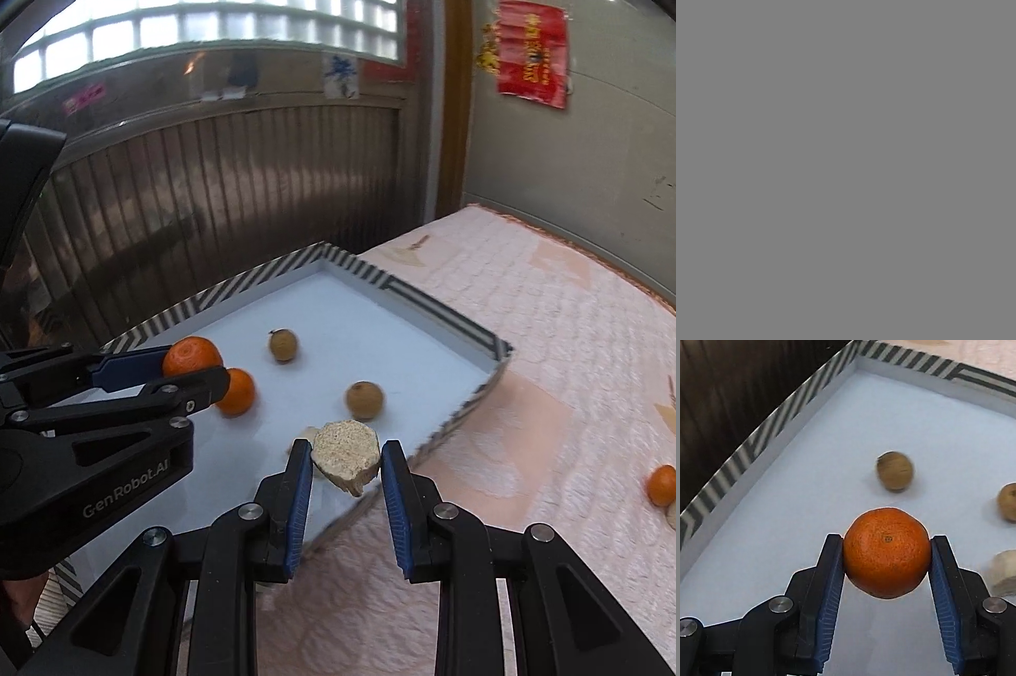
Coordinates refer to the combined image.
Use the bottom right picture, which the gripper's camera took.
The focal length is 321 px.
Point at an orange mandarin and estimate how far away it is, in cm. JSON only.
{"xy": [887, 552], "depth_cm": 10.6}
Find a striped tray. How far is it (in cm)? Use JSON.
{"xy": [764, 437], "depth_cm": 20.5}
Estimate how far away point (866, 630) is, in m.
0.15
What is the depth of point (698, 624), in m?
0.07
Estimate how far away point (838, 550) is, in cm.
10.9
